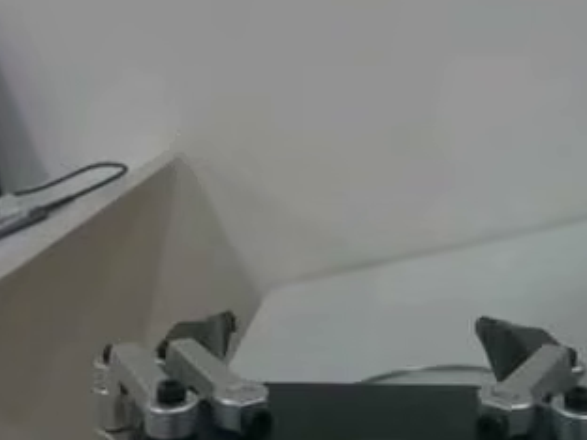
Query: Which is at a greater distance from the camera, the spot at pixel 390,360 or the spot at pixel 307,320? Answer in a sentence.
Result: Of the spot at pixel 390,360 and the spot at pixel 307,320, the more remote from the camera is the spot at pixel 307,320.
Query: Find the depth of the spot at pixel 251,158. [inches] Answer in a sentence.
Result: The distance from the camera to the spot at pixel 251,158 is 30.4 inches.
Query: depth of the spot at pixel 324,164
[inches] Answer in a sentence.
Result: The picture puts the spot at pixel 324,164 at a depth of 29.5 inches.
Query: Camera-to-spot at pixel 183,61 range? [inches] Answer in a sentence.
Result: The range from the camera to the spot at pixel 183,61 is 29.8 inches.
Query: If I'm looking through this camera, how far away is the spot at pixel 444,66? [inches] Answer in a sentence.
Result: The camera's distance to the spot at pixel 444,66 comes out to 26.7 inches.
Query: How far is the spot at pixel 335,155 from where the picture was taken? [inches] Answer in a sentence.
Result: The z-distance from the camera to the spot at pixel 335,155 is 29.2 inches.
